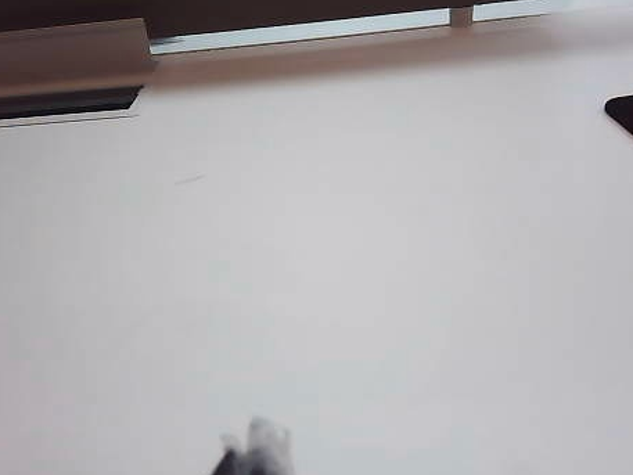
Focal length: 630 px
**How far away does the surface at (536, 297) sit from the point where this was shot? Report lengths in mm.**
328 mm

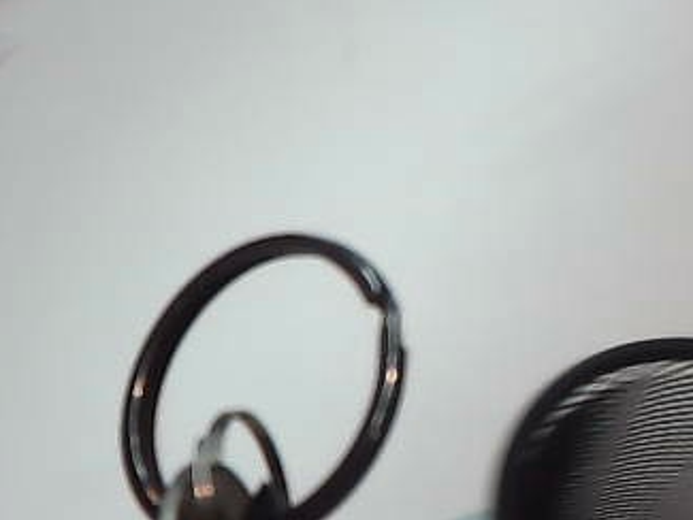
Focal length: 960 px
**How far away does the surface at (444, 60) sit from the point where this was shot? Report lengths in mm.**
428 mm

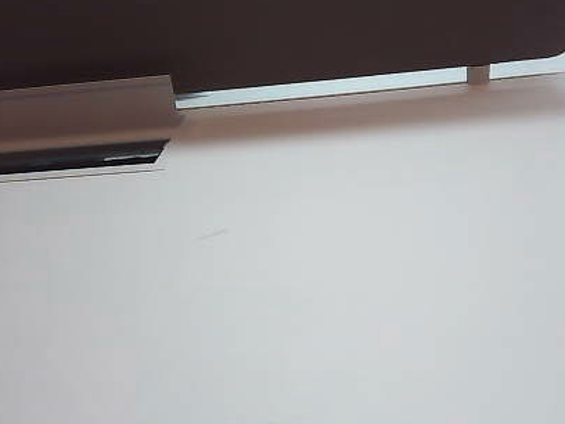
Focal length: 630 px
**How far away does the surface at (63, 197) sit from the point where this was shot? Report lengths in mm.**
577 mm

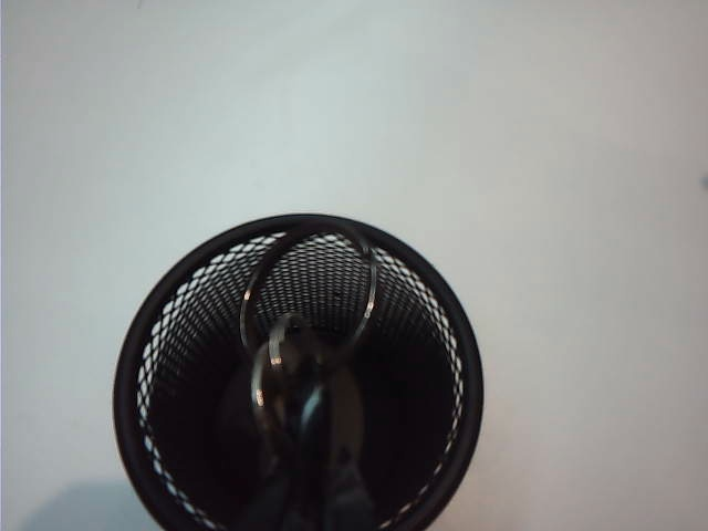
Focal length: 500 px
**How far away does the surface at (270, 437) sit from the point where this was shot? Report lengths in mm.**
92 mm

